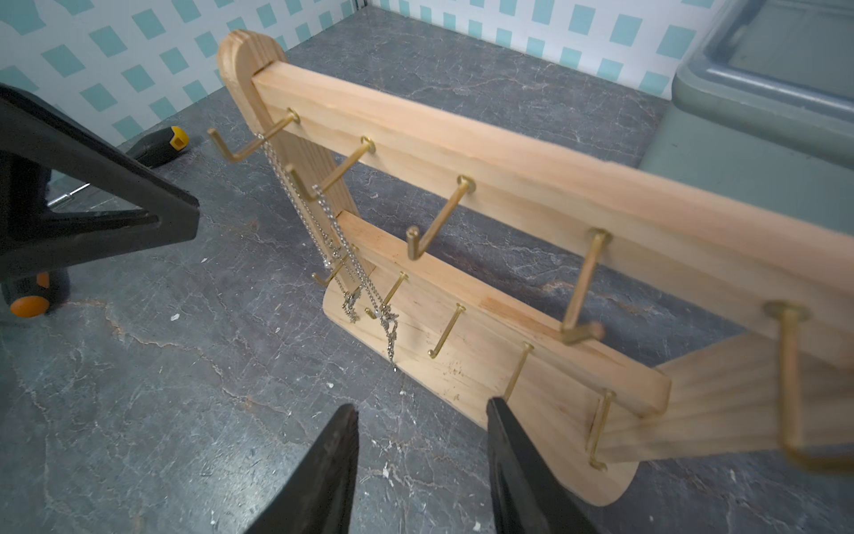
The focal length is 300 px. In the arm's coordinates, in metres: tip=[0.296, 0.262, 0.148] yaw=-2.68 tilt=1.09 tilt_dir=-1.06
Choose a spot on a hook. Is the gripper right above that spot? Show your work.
Hook: at (467, 186)
Spot straight below the gripper: (440, 462)
Error right in the picture ≈ 0.019 m
Error up in the picture ≈ 0.062 m
Picture right, in the arm's axes = (cos(yaw), sin(yaw)) = (cos(-2.68), sin(-2.68)) = (-0.895, -0.445)
Picture up, in the arm's axes = (-sin(yaw), cos(yaw)) = (0.445, -0.895)
Move = error right × picture right + error up × picture up = 0.019 × (-0.895, -0.445) + 0.062 × (0.445, -0.895) = (0.011, -0.064) m
New position = tip + move = (0.296, 0.262) + (0.011, -0.064) = (0.307, 0.198) m
Distance to move = √(0.011² + (-0.064)²) = 0.065 m
Lined up (within 0.02 m)? 0.065 ≥ 0.02, so no
